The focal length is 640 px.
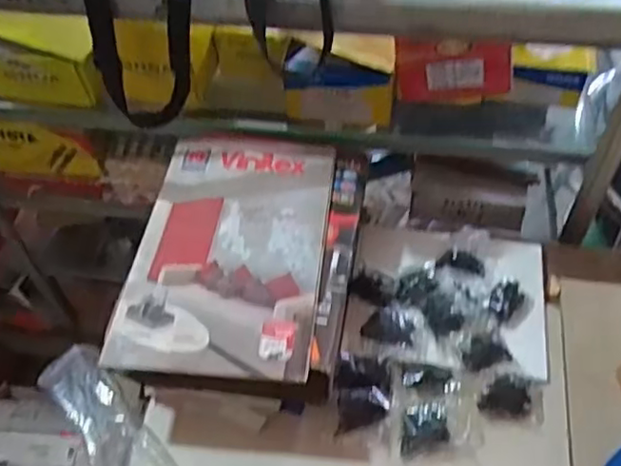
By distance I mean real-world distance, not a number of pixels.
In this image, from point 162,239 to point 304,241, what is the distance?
165mm

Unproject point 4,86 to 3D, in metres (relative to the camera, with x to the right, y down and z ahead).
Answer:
(-0.444, -0.213, 0.957)

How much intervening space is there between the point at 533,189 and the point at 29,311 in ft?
3.440

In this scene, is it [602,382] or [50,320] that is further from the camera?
[50,320]

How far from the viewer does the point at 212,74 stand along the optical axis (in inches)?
38.37

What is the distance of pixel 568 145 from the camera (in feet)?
3.513

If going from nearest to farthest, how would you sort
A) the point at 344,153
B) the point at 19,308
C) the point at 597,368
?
the point at 597,368, the point at 344,153, the point at 19,308

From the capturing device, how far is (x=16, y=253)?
134.9 cm

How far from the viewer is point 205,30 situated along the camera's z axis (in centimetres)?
92.4

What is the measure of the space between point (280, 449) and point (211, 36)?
0.586 m

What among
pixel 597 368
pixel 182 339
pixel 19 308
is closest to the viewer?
pixel 182 339

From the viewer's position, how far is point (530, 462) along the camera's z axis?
2.246ft

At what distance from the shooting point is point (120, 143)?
1043mm

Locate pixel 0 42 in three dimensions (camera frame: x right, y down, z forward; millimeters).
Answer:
(-419, -258, 892)

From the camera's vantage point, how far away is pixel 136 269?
725 millimetres

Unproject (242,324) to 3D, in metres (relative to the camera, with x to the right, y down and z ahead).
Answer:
(-0.070, 0.096, 0.675)

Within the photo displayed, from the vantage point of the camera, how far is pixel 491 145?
0.986 metres

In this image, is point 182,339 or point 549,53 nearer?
point 182,339

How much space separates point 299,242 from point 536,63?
454mm

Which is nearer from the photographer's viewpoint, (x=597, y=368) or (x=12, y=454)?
(x=597, y=368)

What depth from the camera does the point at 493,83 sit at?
82.5 cm

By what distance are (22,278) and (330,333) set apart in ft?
3.021

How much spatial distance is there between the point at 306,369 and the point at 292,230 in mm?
179
